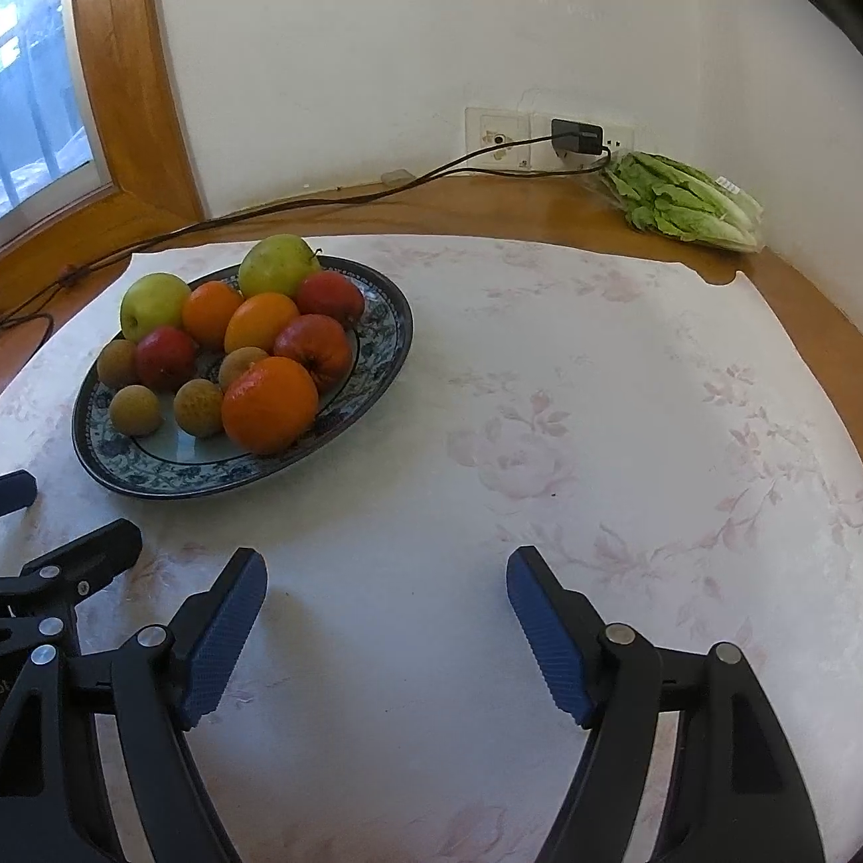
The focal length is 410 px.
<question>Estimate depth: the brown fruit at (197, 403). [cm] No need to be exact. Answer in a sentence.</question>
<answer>Along the camera's viewing axis, the brown fruit at (197, 403) is 15 centimetres out.</answer>
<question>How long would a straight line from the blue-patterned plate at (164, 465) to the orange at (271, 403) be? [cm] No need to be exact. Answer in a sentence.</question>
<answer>The distance of the blue-patterned plate at (164, 465) from the orange at (271, 403) is about 6 centimetres.</answer>
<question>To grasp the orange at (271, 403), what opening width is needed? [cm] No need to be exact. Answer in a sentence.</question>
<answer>Measured across, the orange at (271, 403) comes to 3 centimetres.</answer>
